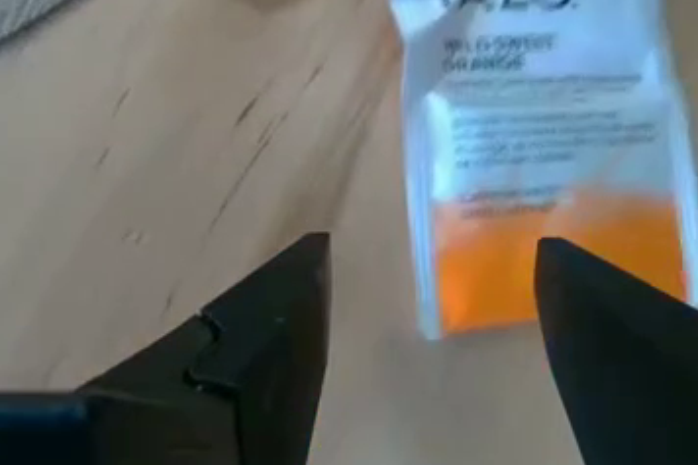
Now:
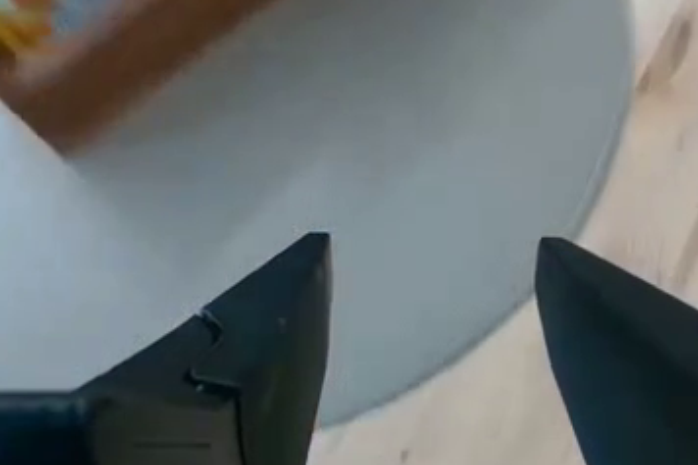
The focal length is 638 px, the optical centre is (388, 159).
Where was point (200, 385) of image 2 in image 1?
on the gripper
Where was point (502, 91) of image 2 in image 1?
out of view
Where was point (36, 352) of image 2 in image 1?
out of view
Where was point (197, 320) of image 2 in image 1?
on the gripper
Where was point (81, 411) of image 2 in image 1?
on the gripper
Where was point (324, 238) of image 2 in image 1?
on the gripper
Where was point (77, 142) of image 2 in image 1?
out of view
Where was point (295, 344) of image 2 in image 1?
on the gripper
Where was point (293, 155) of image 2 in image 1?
out of view
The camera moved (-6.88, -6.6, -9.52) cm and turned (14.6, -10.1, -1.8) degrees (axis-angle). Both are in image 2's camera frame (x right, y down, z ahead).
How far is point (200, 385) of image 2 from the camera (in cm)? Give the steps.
Match in image 1: it moves with the camera, so can't triangulate
Depth by eye ≈ 5.8 cm
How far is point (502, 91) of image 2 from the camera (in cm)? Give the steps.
Match in image 1: out of view, so can't triangulate
Depth by eye ≈ 26.9 cm
